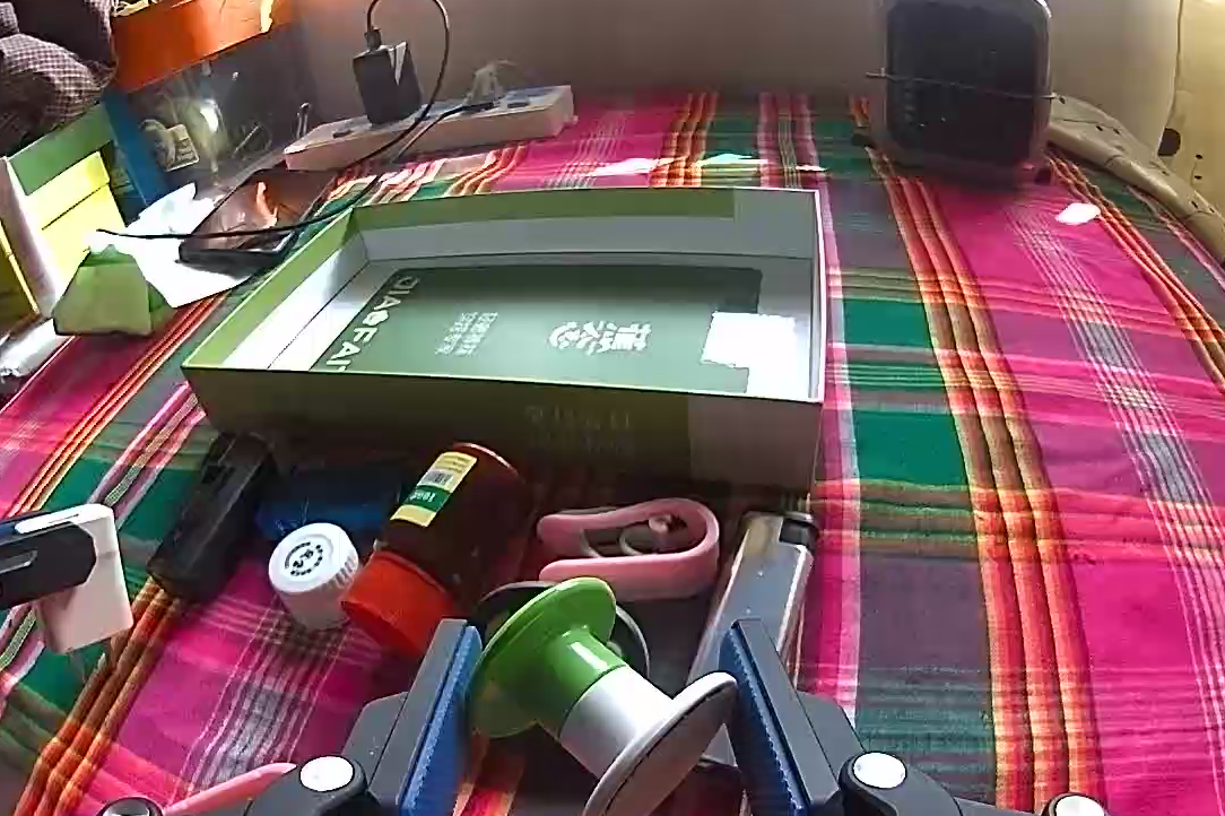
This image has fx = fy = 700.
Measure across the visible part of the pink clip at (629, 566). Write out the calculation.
True size ≈ 2.6 cm
Edge pixels: (627, 506), (631, 600)
Size in the image = √((631 − 627)² + (600 − 506)²) = 94 px
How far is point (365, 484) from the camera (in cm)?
21.6
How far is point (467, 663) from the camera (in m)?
0.11
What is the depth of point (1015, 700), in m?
0.14
